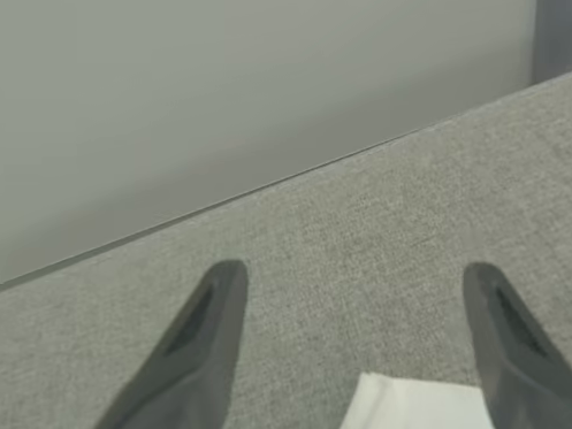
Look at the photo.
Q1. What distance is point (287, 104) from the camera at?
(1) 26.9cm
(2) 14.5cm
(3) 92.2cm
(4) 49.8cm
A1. 4

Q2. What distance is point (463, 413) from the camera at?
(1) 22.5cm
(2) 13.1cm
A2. 2

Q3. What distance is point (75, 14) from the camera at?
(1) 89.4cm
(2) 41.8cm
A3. 2

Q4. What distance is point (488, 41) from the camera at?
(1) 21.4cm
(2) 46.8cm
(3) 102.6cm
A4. 2

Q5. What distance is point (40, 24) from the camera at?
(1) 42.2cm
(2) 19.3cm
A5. 1

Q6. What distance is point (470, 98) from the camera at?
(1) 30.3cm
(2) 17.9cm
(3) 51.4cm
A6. 3

